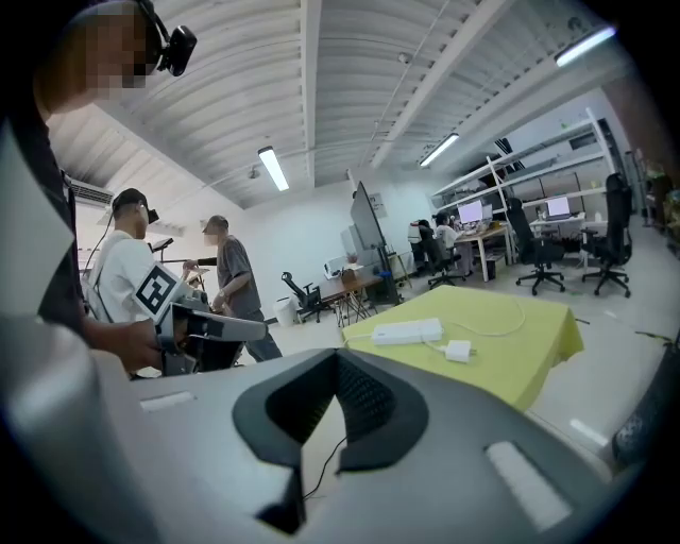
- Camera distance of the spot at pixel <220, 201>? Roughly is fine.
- 275 cm.
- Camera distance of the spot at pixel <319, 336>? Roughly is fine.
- 231 cm.
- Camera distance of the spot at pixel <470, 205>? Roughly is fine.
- 239 cm.
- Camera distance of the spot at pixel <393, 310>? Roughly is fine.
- 71 cm.
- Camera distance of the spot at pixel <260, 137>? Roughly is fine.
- 166 cm.
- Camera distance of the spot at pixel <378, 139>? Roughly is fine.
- 244 cm.
